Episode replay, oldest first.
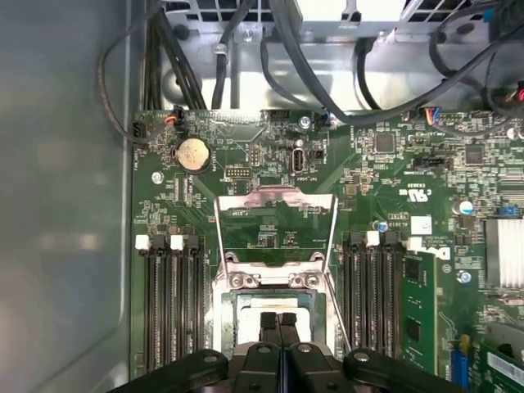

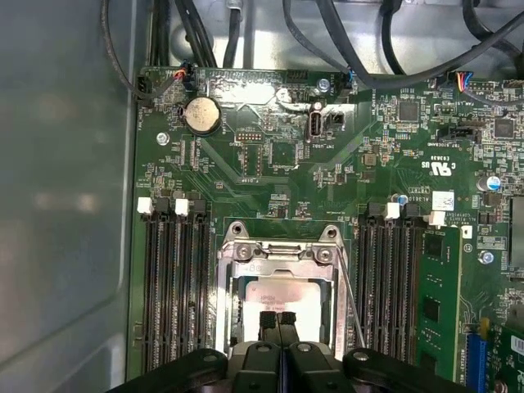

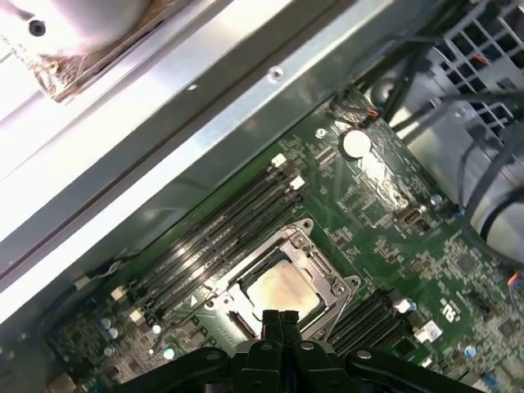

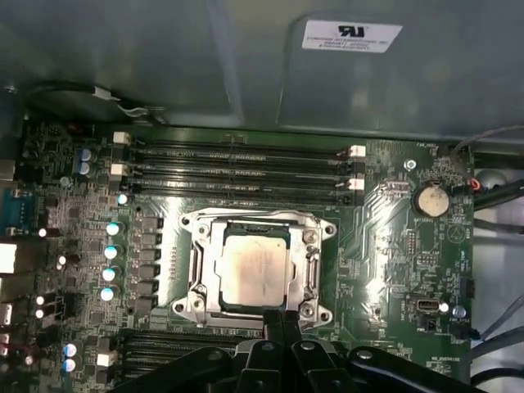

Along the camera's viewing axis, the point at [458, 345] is 20.8 cm out.
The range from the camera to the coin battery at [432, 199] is 20.8 cm.
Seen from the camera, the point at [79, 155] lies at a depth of 20.8 cm.
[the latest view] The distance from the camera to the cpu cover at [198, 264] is 20.6 cm.
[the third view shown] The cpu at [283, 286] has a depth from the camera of 23.5 cm.
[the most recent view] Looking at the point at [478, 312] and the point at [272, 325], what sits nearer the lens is the point at [272, 325].
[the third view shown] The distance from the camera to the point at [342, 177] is 24.5 cm.
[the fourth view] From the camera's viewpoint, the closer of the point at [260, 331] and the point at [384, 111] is the point at [384, 111].
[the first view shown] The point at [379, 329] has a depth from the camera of 20.0 cm.
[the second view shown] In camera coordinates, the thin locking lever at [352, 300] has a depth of 18.9 cm.
